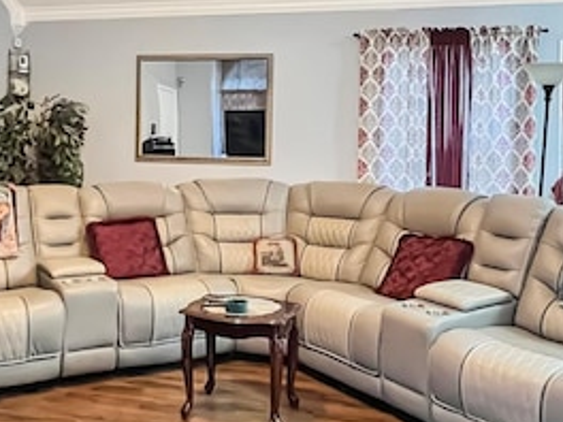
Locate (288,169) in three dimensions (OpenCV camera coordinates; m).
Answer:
(0.04, -0.35, 5.57)

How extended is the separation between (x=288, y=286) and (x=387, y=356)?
105cm

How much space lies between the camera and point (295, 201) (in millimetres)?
5035

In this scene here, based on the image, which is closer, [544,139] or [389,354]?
[389,354]

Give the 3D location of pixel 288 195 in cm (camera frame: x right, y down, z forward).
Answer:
(4, -13, 508)

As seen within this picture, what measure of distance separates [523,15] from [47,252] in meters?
3.86

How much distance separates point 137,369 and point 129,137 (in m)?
2.23

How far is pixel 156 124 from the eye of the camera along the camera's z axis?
5629mm

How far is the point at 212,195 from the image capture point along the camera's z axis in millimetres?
4973

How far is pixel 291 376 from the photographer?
3.65 m

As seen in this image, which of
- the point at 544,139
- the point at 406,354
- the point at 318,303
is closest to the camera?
the point at 406,354

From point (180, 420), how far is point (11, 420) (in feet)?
2.69

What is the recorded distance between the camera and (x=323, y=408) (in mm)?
3694

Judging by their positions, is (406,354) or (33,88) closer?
(406,354)

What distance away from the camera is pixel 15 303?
360cm

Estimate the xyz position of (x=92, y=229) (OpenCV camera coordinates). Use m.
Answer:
(-1.26, 0.12, 4.46)

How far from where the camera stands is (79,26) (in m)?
5.57

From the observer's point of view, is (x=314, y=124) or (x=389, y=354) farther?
(x=314, y=124)

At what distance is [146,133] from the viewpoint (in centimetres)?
563

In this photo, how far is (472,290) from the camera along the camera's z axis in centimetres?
366

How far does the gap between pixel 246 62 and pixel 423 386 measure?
3.08m

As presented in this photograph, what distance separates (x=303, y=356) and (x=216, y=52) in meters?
2.63

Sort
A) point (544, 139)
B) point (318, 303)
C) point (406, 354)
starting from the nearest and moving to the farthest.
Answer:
point (406, 354), point (318, 303), point (544, 139)
